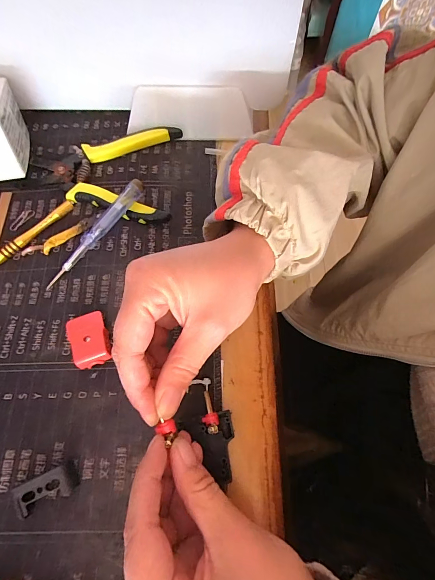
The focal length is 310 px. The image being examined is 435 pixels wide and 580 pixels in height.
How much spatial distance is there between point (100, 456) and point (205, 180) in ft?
0.86

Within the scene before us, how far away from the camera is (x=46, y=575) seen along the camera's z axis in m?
0.20

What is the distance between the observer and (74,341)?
246 mm

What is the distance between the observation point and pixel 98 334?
0.25 metres

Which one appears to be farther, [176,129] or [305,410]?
[305,410]

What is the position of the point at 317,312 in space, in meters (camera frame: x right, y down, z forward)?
(0.140, 0.031, 0.439)

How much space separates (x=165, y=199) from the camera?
1.021ft

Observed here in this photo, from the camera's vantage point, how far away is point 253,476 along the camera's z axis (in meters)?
0.22

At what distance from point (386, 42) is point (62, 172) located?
12.00 inches

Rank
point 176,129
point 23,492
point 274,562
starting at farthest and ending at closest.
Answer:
point 176,129 → point 23,492 → point 274,562

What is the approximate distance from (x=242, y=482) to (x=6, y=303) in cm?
24.0

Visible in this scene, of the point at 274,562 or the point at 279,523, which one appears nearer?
the point at 274,562

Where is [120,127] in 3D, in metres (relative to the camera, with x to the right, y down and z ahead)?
(-0.109, -0.183, 0.352)

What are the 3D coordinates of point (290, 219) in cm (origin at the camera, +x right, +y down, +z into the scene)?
(4.9, -4.7, 21.0)

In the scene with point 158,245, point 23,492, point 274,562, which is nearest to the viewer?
point 274,562

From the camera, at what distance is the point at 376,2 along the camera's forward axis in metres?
1.30

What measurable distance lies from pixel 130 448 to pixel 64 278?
0.499ft

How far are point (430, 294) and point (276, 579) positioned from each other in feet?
0.67

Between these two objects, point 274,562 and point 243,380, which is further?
point 243,380

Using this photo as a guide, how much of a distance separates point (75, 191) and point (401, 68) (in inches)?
11.69

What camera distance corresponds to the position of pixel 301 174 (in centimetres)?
21.3

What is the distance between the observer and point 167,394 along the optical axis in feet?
0.60

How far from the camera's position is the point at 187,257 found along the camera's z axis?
0.607 ft
